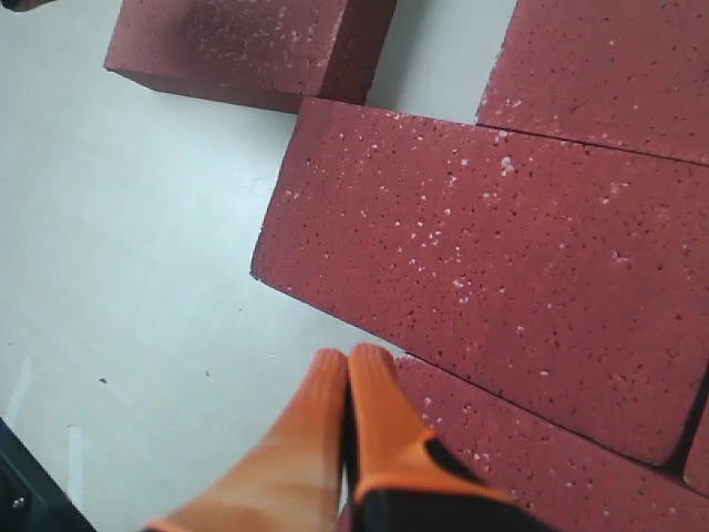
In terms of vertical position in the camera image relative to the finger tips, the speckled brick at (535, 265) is further up.
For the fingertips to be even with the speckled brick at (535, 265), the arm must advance 12.3 centimeters.
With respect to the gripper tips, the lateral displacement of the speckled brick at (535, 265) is 8.4 centimeters right.
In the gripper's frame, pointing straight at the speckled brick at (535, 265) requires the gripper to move down.
